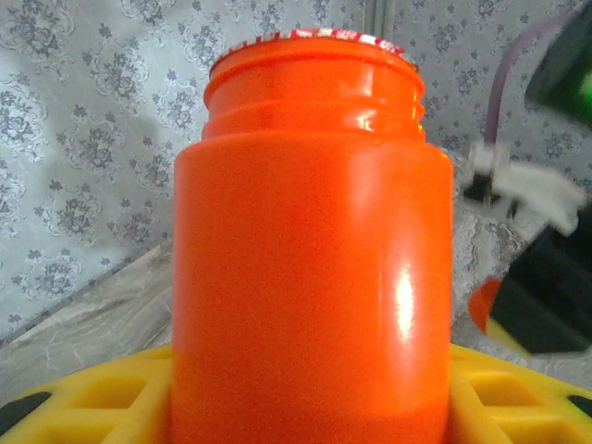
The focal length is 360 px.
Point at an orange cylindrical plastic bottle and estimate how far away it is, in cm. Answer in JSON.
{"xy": [313, 191], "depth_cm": 4.9}
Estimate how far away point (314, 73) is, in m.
0.053
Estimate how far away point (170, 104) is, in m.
0.463
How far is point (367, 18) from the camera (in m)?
0.673
